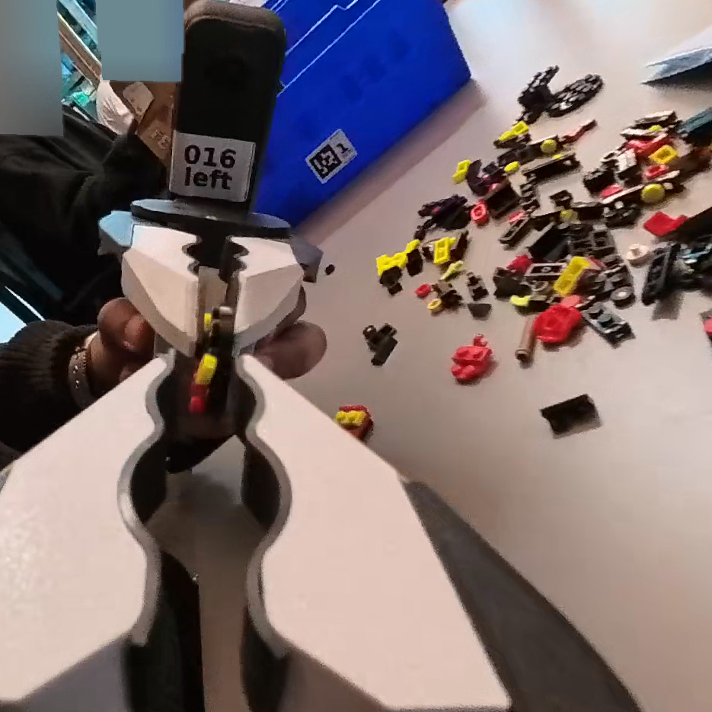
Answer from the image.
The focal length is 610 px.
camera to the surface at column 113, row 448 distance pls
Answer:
About 3.6 in
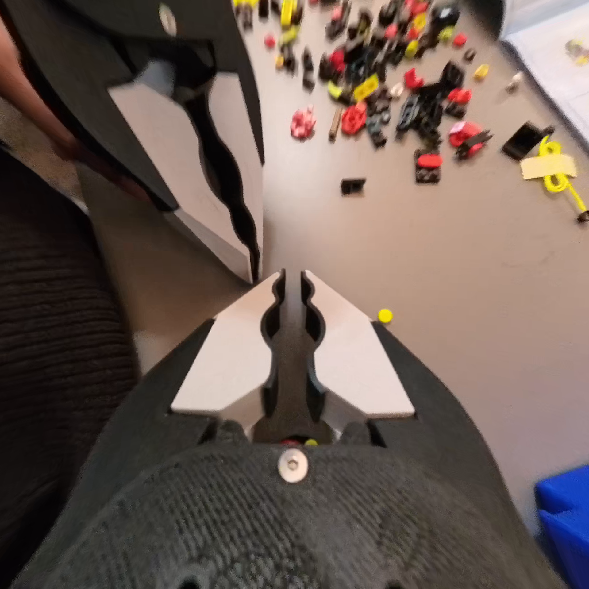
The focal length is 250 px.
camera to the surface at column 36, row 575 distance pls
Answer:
About 1.6 in
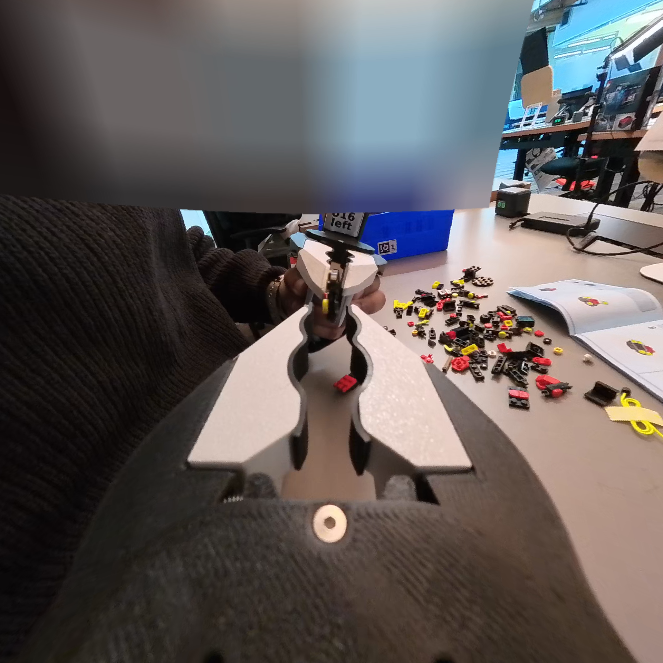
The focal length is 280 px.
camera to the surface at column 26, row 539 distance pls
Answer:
About 4.9 in
